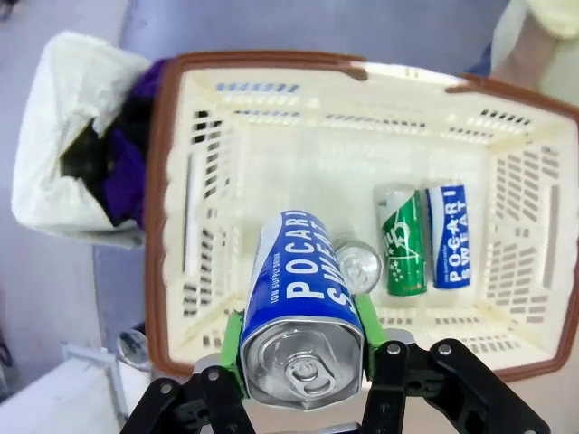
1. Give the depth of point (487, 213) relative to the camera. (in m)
0.389
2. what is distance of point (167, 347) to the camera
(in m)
0.251
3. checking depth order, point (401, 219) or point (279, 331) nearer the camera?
point (279, 331)
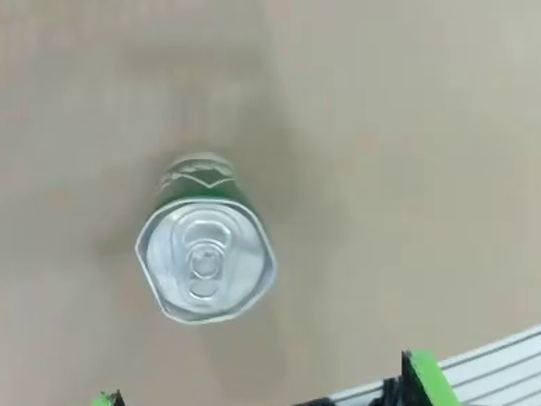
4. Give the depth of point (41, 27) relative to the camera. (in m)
0.266
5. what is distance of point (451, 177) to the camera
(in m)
0.343
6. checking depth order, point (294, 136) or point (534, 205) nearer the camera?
point (294, 136)
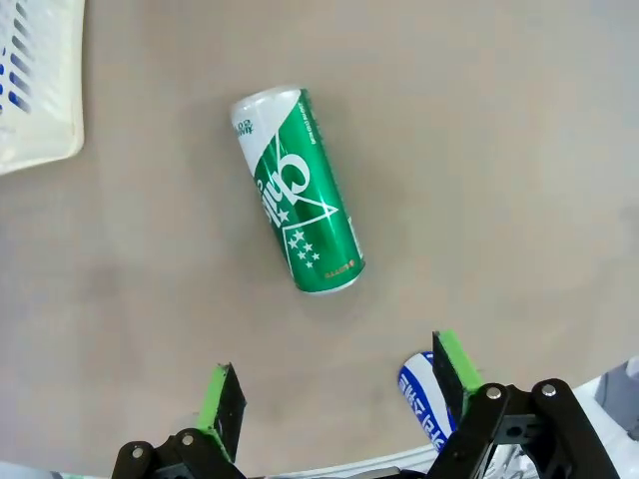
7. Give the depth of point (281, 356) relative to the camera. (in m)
0.290
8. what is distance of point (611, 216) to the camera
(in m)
0.344
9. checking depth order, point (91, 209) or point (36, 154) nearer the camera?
point (36, 154)
